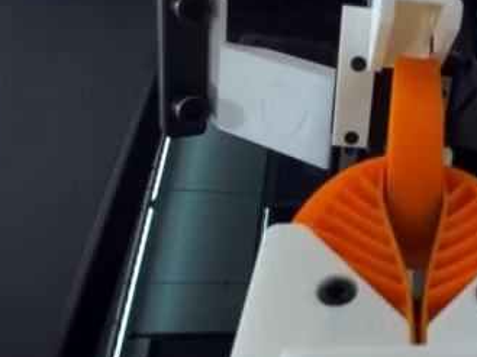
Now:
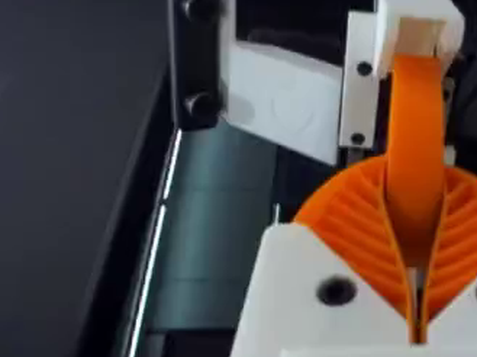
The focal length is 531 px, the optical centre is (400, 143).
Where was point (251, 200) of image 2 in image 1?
[240, 205]
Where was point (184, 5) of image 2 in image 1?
[174, 4]
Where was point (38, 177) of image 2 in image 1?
[23, 178]
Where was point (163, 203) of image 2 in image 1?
[150, 208]
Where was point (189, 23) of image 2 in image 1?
[178, 23]
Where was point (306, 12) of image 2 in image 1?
[299, 16]
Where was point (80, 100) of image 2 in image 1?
[68, 101]
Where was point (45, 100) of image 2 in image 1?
[32, 100]
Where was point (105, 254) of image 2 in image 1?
[90, 257]
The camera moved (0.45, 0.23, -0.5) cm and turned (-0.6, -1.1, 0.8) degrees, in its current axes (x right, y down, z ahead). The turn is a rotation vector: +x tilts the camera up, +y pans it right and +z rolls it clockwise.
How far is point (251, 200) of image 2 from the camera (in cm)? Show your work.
In image 1: (240, 205)
Lens distortion: small
Corrected for the turn = (240, 205) rotated by (0.6, 1.1, -0.8) degrees = (252, 201)
Parallax in x = 252 - 251 = 1 px, too small to triangulate
Depth ~ 357.3 cm
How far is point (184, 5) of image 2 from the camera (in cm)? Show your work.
In image 1: (174, 4)
Lens distortion: small
Corrected for the turn = (174, 4) rotated by (0.6, 1.1, -0.8) degrees = (183, 2)
Parallax in y = 2 - 5 = -3 px, too small to triangulate
Depth ~ 34.3 cm
